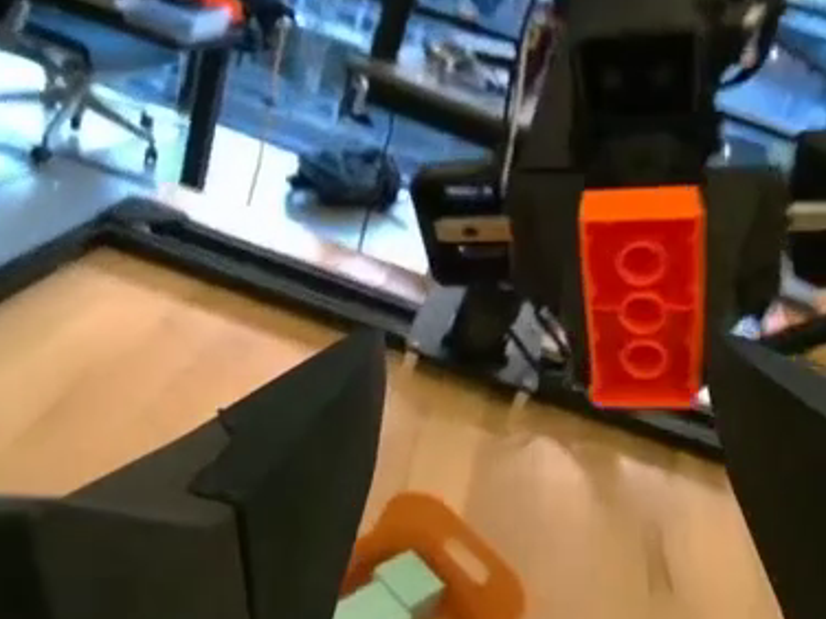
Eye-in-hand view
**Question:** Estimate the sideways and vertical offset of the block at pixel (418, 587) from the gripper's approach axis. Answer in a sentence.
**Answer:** The gripper should go 4.8 cm to the left and 25.9 cm down.

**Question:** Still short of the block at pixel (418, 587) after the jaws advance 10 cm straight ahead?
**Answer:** yes

